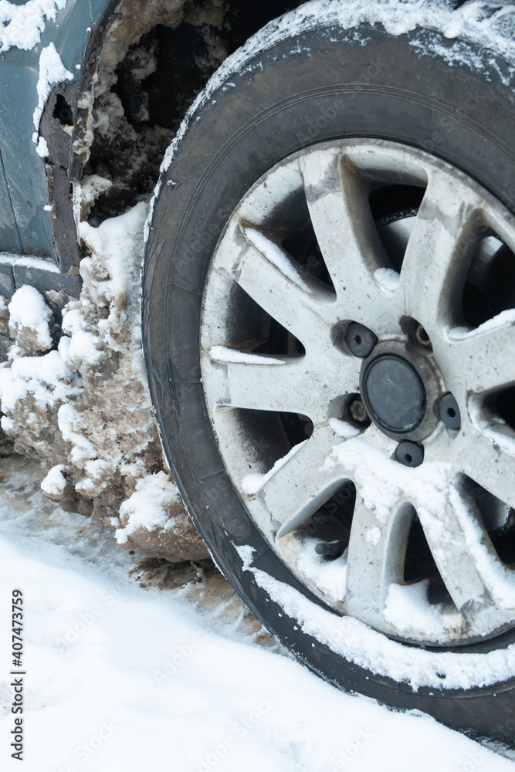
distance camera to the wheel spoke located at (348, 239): 89.2 cm
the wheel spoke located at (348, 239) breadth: 4.8 cm
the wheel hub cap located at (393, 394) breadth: 6.7 cm
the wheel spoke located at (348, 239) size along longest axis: 15.8 cm
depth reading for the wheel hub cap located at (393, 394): 90.4 cm
